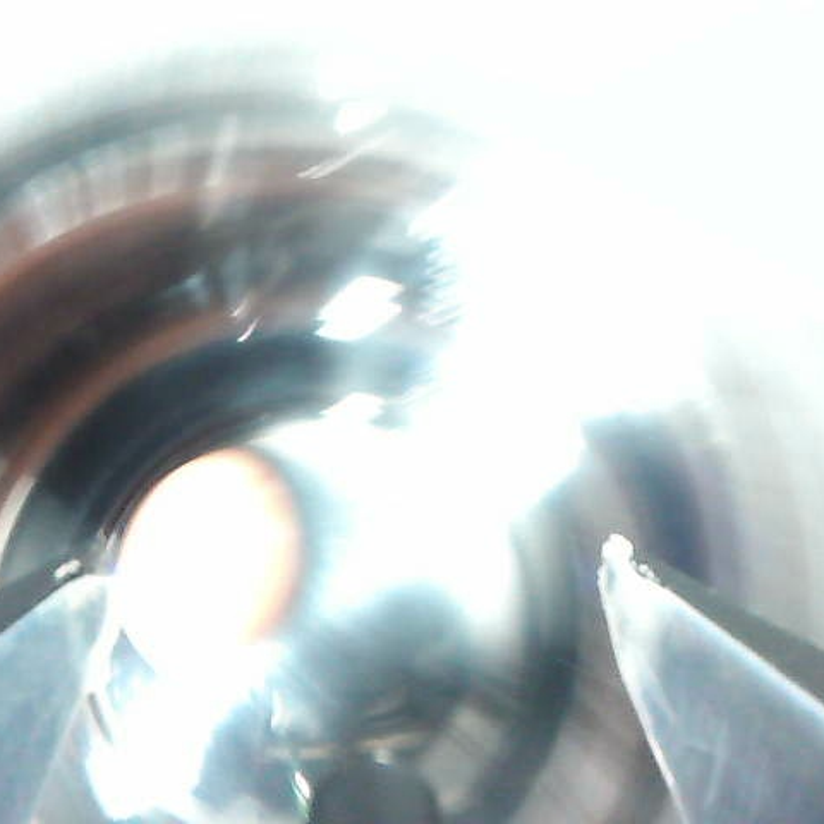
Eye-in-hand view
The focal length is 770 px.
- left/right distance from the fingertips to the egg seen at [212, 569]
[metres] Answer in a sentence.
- The lateral move that lines the hand up with the egg seen at [212, 569] is 0.049 metres to the left.
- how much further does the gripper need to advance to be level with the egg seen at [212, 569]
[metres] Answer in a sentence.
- Along the tool axis, the egg seen at [212, 569] sits beyond the tool tip by 0.105 metres.
